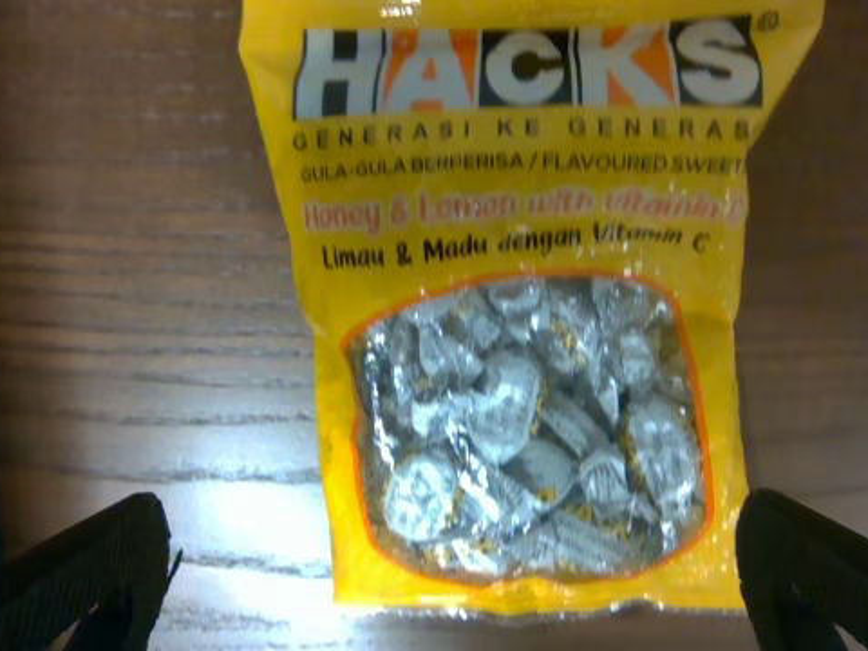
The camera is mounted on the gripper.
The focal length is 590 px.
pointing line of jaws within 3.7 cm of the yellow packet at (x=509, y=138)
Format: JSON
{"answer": false}
